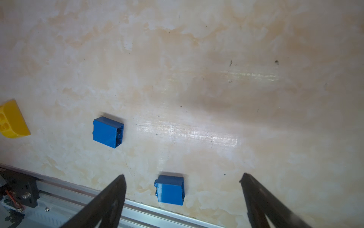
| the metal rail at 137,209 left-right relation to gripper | Left. |
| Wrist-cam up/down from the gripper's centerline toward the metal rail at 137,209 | Down. |
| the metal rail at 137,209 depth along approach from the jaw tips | 6.7 cm. |
